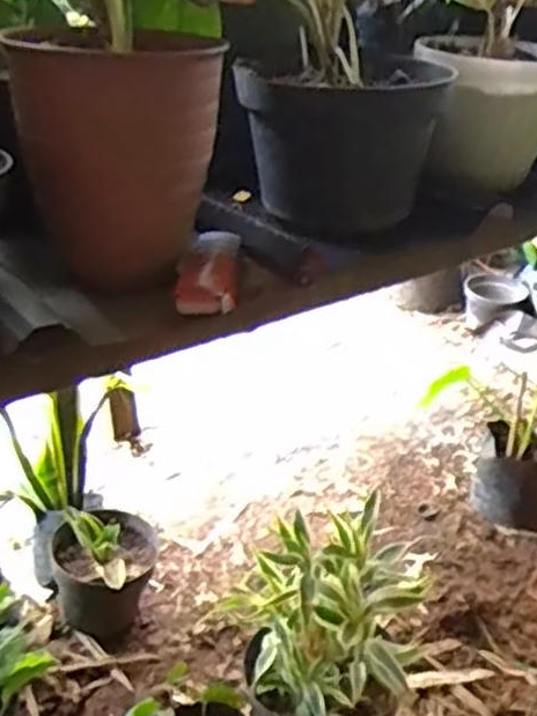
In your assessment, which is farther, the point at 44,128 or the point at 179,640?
the point at 179,640

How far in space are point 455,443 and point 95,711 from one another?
0.933 meters

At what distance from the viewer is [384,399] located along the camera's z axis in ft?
6.307

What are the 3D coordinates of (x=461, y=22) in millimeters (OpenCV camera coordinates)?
(267, -465, 1081)

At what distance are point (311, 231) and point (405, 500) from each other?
892 millimetres

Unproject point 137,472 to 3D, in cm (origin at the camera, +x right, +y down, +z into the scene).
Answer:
(-28.2, 24.5, 171.0)

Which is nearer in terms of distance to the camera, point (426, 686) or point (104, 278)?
point (104, 278)

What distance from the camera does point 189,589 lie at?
1.392m

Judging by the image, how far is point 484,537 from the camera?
1.497 meters

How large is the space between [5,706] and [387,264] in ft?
2.410

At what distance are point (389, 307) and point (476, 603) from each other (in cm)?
111.4

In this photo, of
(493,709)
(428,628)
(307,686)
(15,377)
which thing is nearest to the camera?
(15,377)

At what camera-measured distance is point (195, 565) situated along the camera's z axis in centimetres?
145.2

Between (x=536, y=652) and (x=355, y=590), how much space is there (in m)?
0.487

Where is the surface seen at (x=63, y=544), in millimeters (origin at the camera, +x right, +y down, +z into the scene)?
(-338, 306, 1314)

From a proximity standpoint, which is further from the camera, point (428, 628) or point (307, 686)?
point (428, 628)

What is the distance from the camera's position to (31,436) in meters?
1.669

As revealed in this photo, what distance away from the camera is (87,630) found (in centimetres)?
129.7

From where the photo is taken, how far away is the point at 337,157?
0.786m

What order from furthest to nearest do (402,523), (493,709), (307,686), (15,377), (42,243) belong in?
1. (402,523)
2. (493,709)
3. (307,686)
4. (42,243)
5. (15,377)

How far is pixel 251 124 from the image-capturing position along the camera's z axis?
791 mm

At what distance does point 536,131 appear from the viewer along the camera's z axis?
0.933m

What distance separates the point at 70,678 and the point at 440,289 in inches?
59.79
